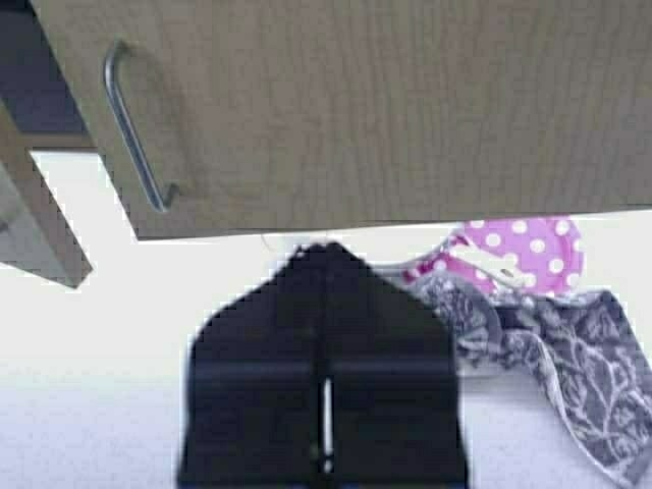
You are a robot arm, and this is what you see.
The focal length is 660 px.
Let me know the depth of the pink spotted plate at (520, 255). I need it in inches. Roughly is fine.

31 inches

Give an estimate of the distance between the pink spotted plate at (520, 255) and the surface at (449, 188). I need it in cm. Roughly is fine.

42 centimetres

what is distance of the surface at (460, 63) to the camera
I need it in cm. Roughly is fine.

32 centimetres

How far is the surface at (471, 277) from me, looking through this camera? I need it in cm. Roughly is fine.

72 centimetres

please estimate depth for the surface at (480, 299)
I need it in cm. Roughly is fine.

67 centimetres

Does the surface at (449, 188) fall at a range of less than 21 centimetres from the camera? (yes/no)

no

